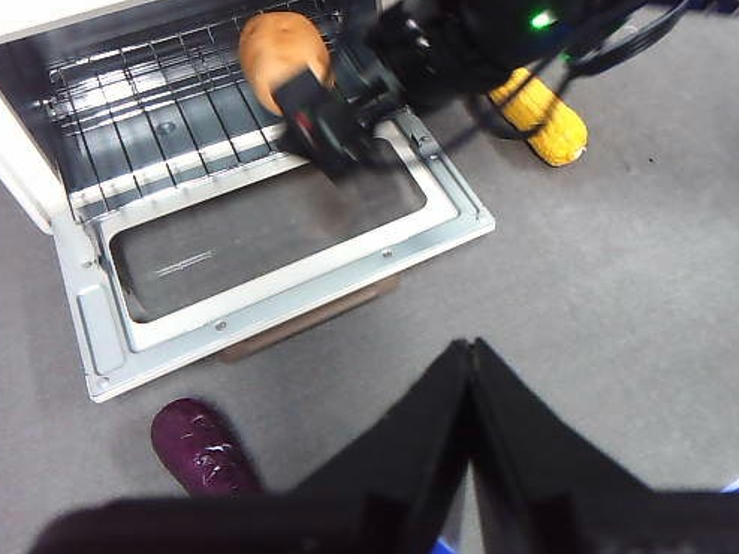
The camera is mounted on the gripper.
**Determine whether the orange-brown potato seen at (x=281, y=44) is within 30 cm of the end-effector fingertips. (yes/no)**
no

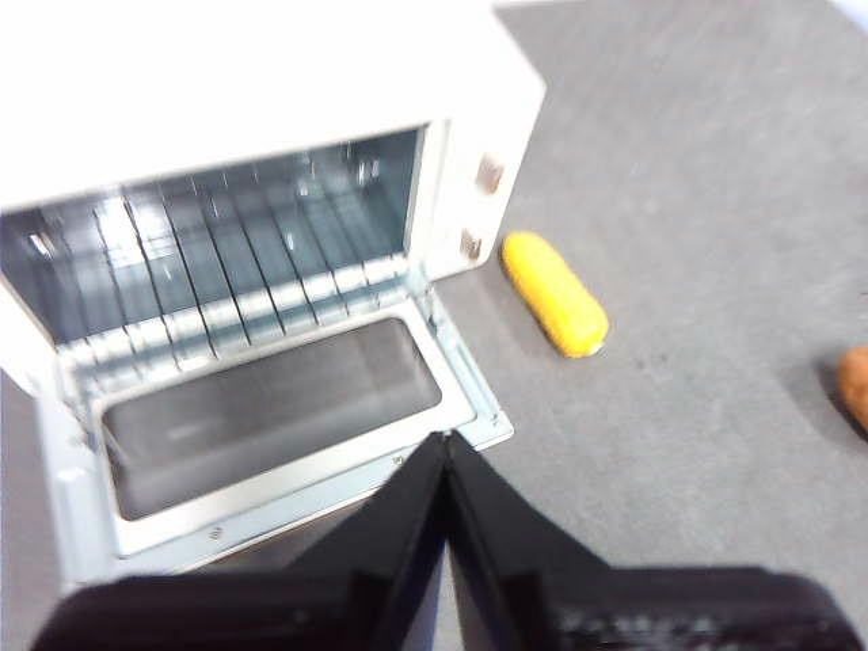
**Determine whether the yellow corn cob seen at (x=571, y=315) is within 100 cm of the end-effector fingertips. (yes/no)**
yes

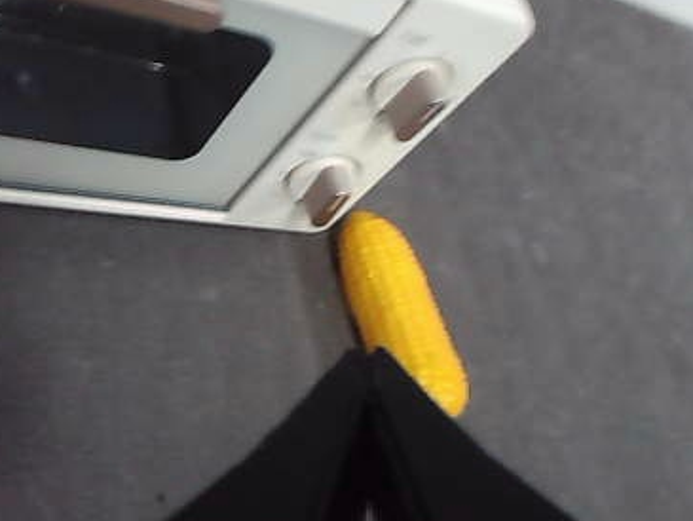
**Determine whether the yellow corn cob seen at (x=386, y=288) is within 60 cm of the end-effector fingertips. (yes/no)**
yes

